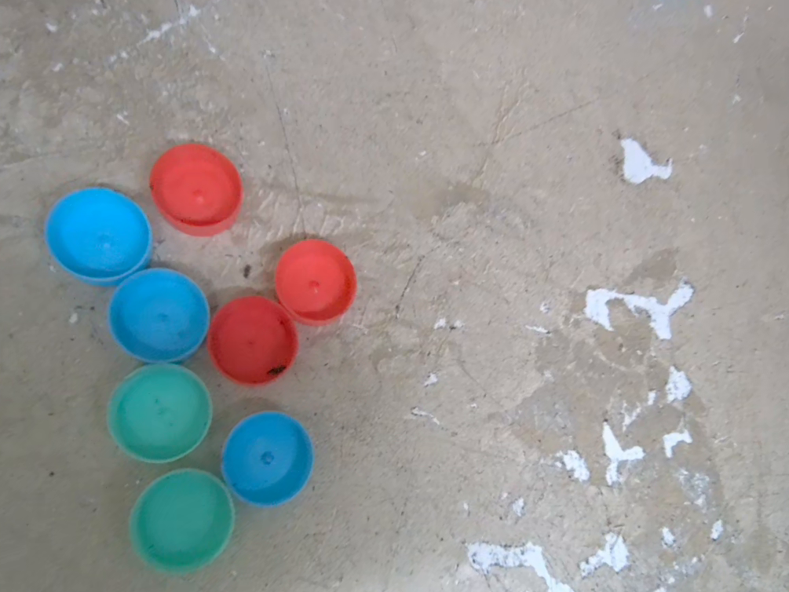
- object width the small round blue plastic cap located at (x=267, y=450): 0.03 m.
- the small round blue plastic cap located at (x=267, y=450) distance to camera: 0.16 m.
